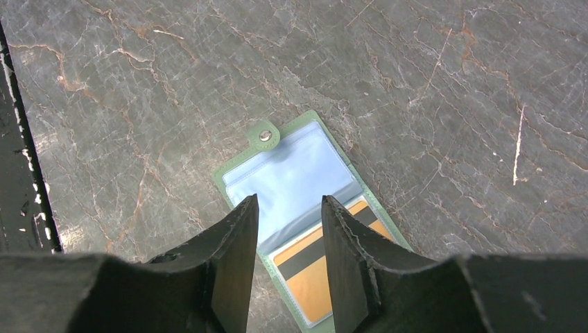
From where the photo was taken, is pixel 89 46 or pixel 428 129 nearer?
pixel 428 129

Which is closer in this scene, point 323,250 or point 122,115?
point 323,250

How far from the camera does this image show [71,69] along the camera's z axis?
11.59 inches

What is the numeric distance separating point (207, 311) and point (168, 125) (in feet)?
0.794

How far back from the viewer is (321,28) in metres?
0.277

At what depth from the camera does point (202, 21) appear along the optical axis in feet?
0.953

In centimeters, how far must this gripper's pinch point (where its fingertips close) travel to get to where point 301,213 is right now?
9.0

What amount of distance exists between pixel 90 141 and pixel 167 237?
12.0 cm

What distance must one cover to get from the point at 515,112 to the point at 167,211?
0.304 meters

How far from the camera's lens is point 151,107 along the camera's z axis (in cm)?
27.8

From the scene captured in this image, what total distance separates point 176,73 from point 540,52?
12.68 inches

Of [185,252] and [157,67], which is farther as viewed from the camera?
[157,67]

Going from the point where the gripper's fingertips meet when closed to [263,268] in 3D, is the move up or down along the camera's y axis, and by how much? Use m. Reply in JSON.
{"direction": "down", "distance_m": 0.064}

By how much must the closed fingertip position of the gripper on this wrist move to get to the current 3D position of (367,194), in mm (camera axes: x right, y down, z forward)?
(62, 5, 90)

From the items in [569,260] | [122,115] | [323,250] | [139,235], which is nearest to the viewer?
[569,260]

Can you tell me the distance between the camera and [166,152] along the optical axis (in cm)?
26.8

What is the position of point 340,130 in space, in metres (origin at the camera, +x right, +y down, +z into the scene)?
(0.041, -0.032, 0.257)

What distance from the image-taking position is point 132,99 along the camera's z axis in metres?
0.281

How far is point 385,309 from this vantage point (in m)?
0.055

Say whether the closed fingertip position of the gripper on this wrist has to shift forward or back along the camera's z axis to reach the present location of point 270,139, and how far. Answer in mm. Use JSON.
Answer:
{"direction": "forward", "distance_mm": 79}

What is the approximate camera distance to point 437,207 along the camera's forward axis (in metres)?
0.237

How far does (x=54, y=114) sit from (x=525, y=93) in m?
0.426

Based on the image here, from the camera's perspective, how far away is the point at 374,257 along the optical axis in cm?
7.4

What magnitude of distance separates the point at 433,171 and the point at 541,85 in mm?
117

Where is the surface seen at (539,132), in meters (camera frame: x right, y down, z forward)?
(0.200, -0.029, 0.240)

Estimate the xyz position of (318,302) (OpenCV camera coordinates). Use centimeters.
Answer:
(2.0, 10.1, 22.4)

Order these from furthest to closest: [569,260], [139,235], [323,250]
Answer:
[139,235], [323,250], [569,260]
